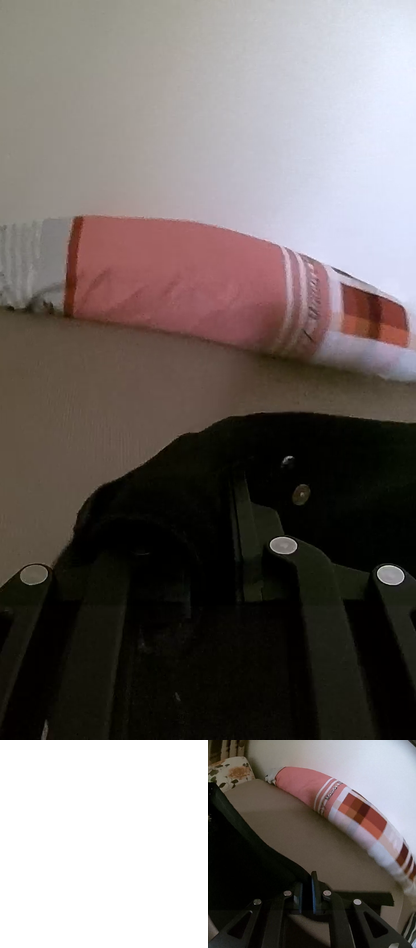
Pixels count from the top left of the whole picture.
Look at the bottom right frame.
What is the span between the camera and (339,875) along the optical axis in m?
0.279

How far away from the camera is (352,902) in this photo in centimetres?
6.3

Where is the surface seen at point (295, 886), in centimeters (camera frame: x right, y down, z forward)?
(-1.6, 4.1, 8.7)

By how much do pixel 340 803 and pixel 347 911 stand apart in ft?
1.084

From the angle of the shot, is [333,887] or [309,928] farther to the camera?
[333,887]

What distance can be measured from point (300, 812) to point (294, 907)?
37.0 centimetres

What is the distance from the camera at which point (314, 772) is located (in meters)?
0.360

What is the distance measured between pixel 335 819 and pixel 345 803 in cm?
7.5

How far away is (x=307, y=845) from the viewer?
1.011 feet

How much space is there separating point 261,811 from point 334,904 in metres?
0.394

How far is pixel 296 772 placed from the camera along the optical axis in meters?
0.384

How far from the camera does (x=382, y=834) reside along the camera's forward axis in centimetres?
27.6

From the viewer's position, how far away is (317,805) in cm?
36.9

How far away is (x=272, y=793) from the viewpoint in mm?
426

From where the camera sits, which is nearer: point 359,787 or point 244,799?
point 359,787

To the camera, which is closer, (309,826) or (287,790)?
(309,826)

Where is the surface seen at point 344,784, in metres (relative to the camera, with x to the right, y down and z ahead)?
(0.134, -0.241, 0.331)
